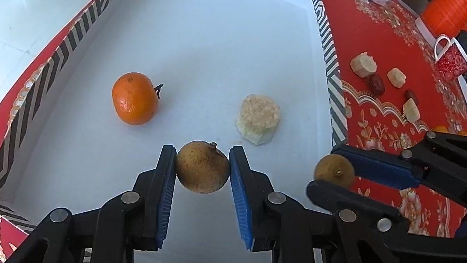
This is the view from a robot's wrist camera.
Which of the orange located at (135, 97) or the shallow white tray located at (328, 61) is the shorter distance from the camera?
The orange, I think.
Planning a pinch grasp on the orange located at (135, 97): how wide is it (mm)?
The orange located at (135, 97): about 32 millimetres.
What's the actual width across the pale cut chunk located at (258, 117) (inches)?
It's about 1.2 inches across.
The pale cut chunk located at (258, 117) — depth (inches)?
Estimated at 6.6 inches.
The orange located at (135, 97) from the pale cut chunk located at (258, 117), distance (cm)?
8.6 centimetres
